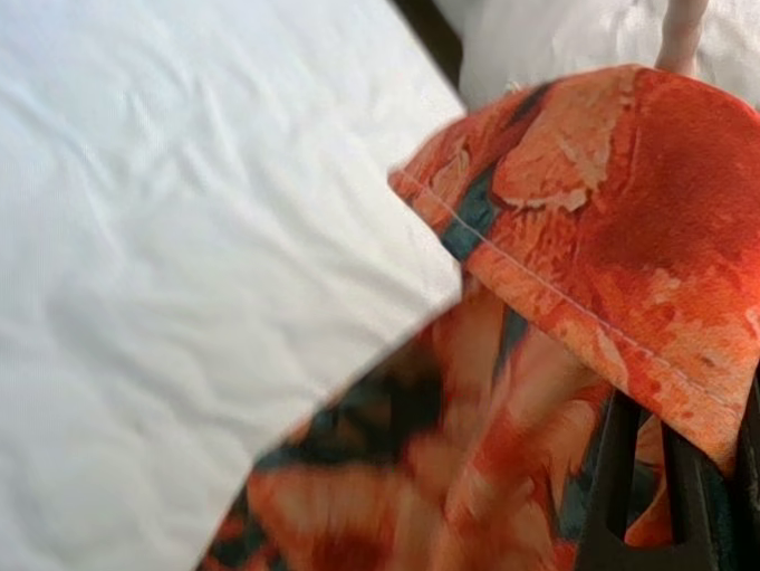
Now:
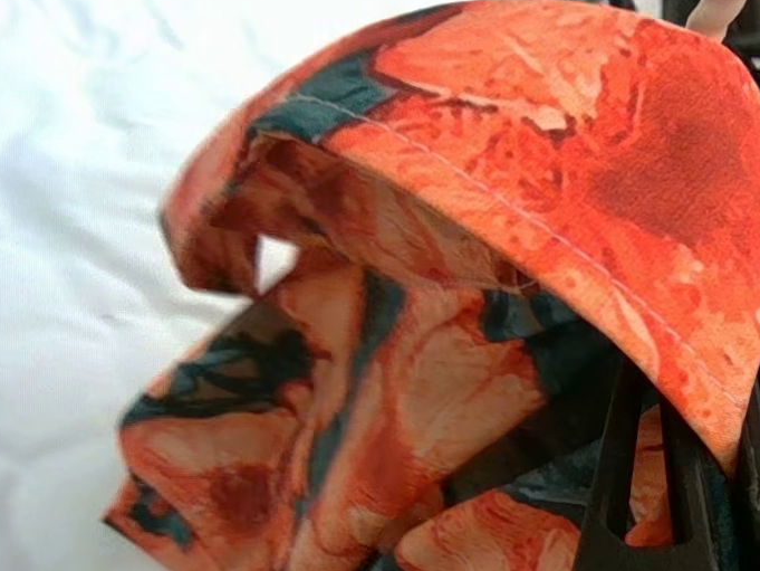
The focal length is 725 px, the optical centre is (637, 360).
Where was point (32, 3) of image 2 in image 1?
[77, 158]
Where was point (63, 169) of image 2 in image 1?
[101, 300]
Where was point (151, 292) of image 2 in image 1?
[178, 406]
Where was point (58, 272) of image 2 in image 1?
[98, 391]
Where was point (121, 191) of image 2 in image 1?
[151, 317]
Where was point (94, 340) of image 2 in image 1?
[130, 451]
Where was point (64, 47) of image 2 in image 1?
[102, 194]
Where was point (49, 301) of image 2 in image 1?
[91, 417]
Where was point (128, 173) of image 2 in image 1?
[157, 301]
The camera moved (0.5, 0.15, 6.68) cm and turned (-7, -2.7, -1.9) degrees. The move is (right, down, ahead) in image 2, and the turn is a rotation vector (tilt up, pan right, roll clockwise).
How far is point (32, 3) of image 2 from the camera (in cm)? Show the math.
Match in image 1: (77, 158)
Lens distortion: too large to triangulate
Depth by eye ≈ 47.0 cm
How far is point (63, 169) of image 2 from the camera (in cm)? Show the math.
Match in image 1: (101, 300)
Lens distortion: too large to triangulate
Depth by eye ≈ 43.0 cm
